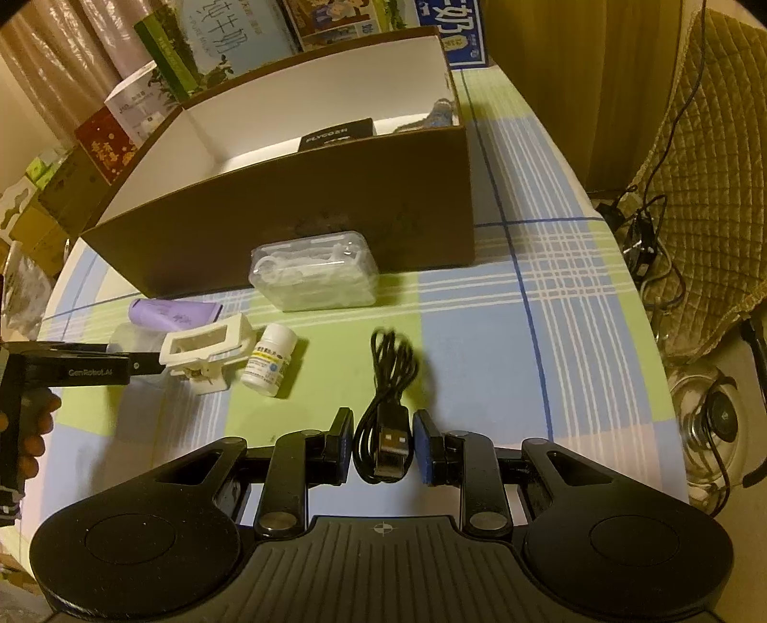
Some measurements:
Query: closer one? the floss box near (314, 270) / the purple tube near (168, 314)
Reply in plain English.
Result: Between the floss box near (314, 270) and the purple tube near (168, 314), the one more in the foreground is the floss box.
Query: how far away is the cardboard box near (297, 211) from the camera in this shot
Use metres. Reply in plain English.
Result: Relative to the camera, the cardboard box near (297, 211) sits at a depth of 0.221m.
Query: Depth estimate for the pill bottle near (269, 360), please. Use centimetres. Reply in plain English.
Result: Relative to the camera, the pill bottle near (269, 360) sits at a depth of 23.6cm.
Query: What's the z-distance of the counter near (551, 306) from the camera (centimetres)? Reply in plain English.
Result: From the lens, the counter near (551, 306) is about 23.2cm away.
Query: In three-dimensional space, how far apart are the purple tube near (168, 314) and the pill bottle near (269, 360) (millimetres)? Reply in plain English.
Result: The actual distance between the purple tube near (168, 314) and the pill bottle near (269, 360) is close to 144mm.
